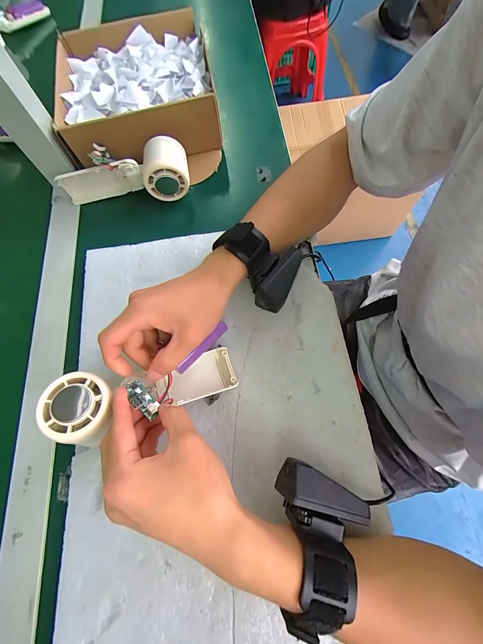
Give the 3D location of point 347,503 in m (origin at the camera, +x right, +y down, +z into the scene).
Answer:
(0.081, 0.139, 0.214)

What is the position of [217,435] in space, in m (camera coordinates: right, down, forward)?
(-0.023, 0.110, 0.269)

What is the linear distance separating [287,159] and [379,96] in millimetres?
150

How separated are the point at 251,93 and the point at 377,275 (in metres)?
0.364

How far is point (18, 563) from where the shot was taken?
0.251 m

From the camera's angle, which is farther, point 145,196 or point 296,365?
point 145,196

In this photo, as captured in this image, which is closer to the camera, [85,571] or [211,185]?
[85,571]

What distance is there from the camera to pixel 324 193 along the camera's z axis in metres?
0.309

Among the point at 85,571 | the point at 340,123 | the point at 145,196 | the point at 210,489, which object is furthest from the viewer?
the point at 340,123

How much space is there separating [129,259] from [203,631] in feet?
1.157

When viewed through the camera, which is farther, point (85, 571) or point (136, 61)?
point (136, 61)

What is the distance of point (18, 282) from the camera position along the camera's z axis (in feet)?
2.295

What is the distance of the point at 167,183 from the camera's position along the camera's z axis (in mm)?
349

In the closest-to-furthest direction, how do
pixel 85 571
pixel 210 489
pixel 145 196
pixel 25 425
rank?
pixel 210 489 → pixel 85 571 → pixel 25 425 → pixel 145 196

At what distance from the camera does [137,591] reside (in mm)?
228

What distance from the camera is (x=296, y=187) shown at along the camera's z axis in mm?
295

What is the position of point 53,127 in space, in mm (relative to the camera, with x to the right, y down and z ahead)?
(-227, -236, 336)

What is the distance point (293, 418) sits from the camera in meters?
0.268

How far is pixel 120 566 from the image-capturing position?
0.234m

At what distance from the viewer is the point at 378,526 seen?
237 millimetres

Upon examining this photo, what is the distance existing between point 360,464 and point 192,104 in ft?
1.425

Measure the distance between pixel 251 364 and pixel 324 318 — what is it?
92 mm

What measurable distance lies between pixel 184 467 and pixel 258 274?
7.18 inches
